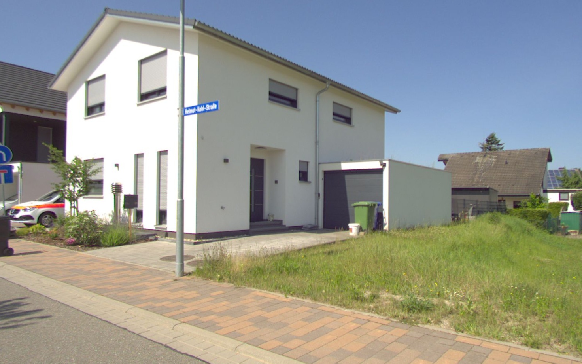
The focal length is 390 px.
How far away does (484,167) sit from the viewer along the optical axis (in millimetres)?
52061

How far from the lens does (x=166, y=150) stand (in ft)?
38.7

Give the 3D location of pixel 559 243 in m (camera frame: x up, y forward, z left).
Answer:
(-3.22, 21.24, -14.43)

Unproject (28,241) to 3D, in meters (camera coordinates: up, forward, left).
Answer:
(-1.78, 12.02, 8.05)

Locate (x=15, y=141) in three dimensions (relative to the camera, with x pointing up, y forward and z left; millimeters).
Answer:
(2534, 25147, 17626)

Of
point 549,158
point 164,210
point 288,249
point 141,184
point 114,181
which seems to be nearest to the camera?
point 288,249

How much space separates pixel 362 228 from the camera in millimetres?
12749

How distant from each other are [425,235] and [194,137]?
7761 mm

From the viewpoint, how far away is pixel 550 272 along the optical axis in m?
13.0

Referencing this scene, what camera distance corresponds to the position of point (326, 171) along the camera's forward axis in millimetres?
15188

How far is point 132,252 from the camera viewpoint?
940 cm

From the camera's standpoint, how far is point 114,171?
542 inches

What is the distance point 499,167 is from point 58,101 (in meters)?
49.0

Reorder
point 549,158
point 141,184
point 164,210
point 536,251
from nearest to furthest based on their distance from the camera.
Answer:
point 164,210
point 141,184
point 536,251
point 549,158

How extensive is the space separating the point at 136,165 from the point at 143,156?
63 cm

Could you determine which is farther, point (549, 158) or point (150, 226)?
point (549, 158)

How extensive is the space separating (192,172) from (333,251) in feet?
14.6

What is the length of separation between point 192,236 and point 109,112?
20.8 ft

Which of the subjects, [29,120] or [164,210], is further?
[29,120]

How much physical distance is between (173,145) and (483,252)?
996 centimetres

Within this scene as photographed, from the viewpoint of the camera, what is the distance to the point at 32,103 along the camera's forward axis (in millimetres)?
23103

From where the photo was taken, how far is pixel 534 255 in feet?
53.9

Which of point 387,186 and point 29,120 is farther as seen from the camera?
point 29,120
